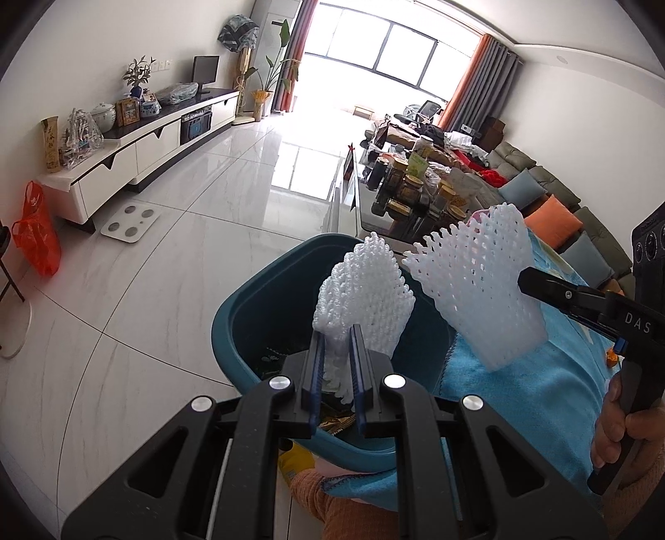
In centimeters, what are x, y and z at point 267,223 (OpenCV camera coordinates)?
(-38.1, -23.9, 136.8)

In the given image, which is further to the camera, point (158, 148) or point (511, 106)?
point (511, 106)

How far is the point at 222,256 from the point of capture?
3.601ft

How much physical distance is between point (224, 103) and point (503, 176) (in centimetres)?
287.6

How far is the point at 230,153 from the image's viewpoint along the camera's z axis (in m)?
1.850

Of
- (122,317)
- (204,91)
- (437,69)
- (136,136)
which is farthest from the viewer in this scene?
(437,69)

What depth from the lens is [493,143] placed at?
2.681m

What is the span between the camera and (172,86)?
4.496ft

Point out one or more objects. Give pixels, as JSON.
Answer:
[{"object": "teal bin", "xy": [232, 332]}]

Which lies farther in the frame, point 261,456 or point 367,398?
point 367,398

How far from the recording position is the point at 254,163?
182.7 centimetres

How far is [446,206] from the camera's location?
3.288ft

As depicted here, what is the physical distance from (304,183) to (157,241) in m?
1.123

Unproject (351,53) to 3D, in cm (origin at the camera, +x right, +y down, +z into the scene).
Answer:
(27.1, -381.5, 339.6)

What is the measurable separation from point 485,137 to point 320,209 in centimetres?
275.2

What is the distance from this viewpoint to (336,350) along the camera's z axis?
0.126 metres

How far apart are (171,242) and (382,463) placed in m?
1.259

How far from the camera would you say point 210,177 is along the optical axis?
4.987 feet
